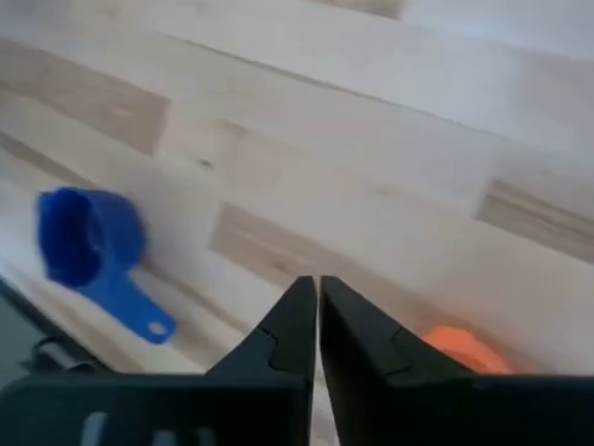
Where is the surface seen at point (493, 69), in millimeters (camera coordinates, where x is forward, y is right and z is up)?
(210, 100, 78)

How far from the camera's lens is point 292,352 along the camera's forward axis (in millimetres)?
64

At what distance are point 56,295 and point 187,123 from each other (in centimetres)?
21.8

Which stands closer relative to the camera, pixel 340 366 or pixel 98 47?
pixel 340 366

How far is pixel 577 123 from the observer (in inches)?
7.75

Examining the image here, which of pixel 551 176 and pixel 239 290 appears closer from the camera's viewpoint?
pixel 551 176

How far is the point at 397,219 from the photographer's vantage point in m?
0.235

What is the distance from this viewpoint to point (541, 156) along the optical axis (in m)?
0.204

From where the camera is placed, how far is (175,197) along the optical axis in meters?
0.301

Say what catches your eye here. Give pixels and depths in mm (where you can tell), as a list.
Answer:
- orange cup (460, 347): 199 mm
- dark blue cup (97, 242)

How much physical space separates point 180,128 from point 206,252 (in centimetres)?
9.4

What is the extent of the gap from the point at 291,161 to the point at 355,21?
90 millimetres

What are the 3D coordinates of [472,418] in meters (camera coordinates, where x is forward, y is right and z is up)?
(0.038, 0.016, -0.018)

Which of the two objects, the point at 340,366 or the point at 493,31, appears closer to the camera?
the point at 340,366

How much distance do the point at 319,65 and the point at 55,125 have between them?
25.7 cm

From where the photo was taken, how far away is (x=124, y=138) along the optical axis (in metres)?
0.318

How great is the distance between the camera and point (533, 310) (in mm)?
210

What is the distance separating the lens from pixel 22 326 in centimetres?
39.2
